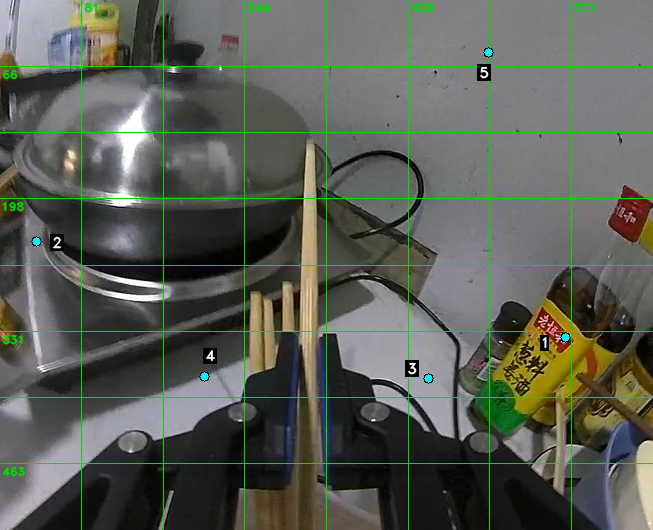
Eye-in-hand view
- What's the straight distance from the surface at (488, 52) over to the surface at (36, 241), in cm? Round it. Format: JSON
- {"value_cm": 53}
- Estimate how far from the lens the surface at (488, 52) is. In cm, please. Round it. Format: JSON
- {"value_cm": 31}
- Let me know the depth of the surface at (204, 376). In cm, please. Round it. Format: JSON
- {"value_cm": 30}
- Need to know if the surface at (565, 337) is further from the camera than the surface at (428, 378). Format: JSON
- {"value": false}
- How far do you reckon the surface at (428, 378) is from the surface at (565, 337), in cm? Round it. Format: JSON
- {"value_cm": 17}
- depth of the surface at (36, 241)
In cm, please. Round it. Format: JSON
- {"value_cm": 27}
